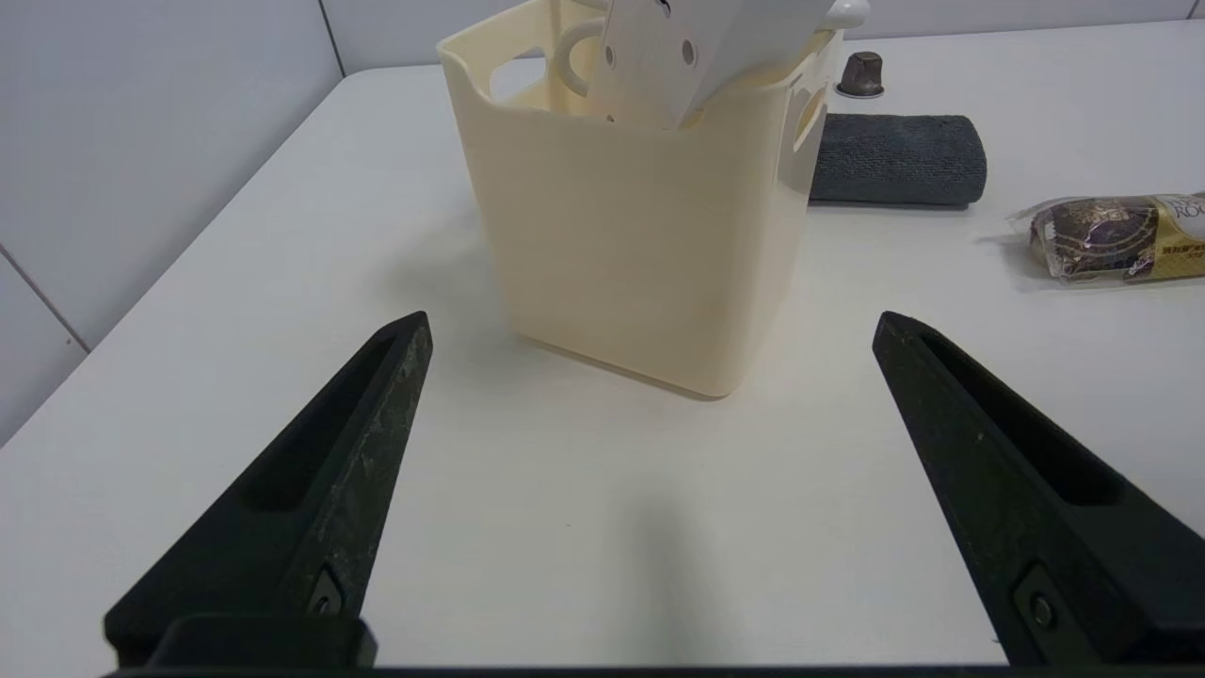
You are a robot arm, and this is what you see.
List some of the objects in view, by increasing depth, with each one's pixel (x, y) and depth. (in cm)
1. white plastic container: [668, 257]; 22.0 cm
2. packaged salami: [1155, 236]; 26.8 cm
3. dark gray rolled towel: [934, 160]; 32.5 cm

